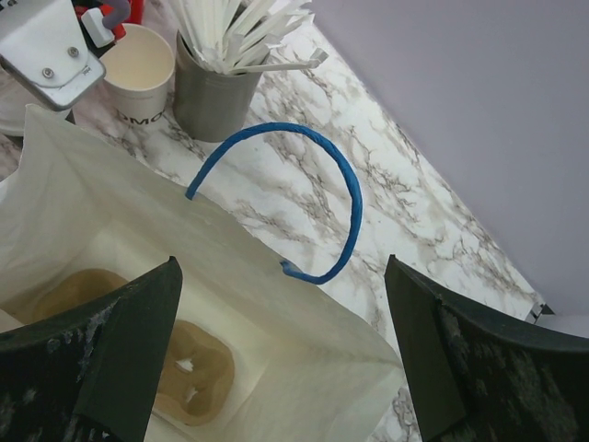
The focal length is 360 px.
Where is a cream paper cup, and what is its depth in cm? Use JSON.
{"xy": [140, 62], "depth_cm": 42.0}
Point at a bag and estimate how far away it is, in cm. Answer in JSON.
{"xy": [317, 375], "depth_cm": 32.1}
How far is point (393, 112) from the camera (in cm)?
65.6
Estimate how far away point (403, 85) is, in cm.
60.7
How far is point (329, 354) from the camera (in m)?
0.343
